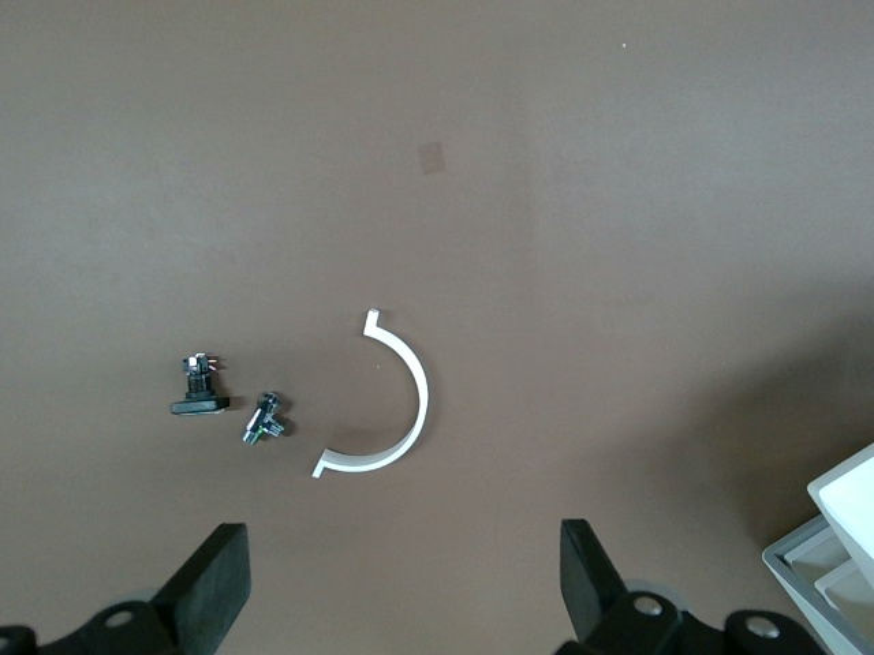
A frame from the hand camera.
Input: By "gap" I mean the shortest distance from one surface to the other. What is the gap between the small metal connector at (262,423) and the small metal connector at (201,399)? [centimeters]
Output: 3
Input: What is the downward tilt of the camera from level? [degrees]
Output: 81
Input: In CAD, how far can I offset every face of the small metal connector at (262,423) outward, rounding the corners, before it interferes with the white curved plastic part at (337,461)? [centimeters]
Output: 5
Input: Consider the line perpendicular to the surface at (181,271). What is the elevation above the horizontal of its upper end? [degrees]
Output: 90
